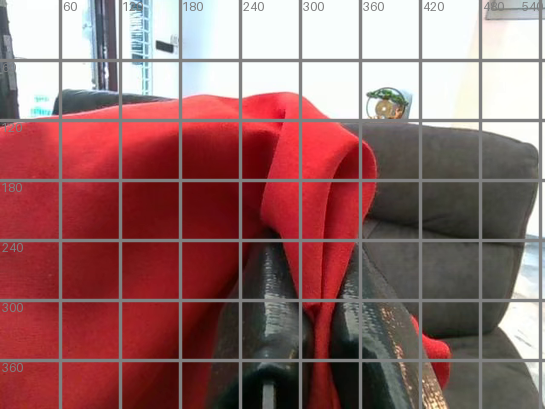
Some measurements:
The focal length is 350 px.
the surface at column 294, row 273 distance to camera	2.5 inches
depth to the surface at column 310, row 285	2.4 inches
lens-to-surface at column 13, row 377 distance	2.9 inches
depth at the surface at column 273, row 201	2.9 inches
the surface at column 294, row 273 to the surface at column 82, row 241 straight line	2.2 inches
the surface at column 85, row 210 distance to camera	3.3 inches
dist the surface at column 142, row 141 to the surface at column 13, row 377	2.3 inches
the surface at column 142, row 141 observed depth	3.3 inches
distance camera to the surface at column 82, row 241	3.3 inches
